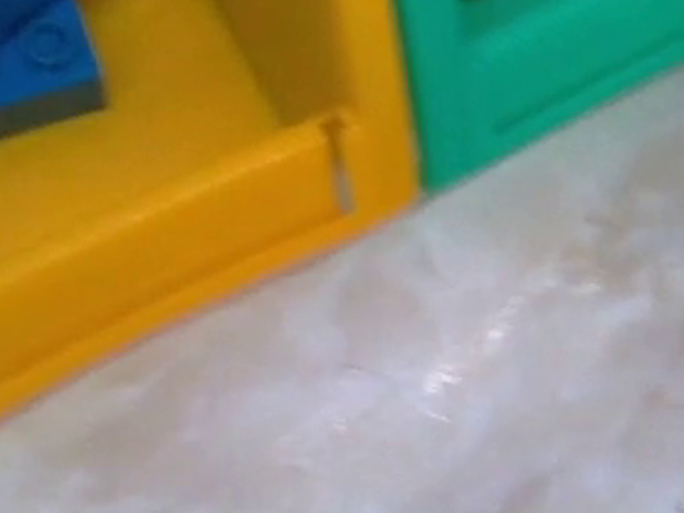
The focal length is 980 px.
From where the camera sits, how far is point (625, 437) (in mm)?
224

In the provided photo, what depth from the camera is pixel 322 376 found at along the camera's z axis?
0.216 metres

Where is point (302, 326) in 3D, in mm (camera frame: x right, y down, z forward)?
(-9, 16, 218)

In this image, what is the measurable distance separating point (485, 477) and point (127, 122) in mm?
112

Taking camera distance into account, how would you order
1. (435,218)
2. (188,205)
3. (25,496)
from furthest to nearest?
(435,218)
(25,496)
(188,205)

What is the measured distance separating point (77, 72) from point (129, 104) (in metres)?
0.020

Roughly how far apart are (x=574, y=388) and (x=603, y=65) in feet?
0.244

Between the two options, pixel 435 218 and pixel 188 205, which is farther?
pixel 435 218

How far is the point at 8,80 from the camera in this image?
19.4cm

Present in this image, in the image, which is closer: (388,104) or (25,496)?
(388,104)

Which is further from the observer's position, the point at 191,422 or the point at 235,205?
the point at 191,422

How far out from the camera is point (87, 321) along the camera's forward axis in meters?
0.174

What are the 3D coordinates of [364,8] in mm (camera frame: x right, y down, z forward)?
(4, -41, 163)

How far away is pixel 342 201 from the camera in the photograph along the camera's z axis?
7.36 inches

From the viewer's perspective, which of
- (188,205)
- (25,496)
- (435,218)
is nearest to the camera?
(188,205)

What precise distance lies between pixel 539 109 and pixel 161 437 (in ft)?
0.344

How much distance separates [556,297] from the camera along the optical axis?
0.750 feet

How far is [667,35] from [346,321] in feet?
0.308

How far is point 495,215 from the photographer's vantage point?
0.230m

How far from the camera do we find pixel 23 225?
8.18 inches

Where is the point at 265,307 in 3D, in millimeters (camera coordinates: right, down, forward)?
(-17, 11, 217)

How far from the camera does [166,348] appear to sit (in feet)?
0.696

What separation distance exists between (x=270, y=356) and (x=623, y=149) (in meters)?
0.101
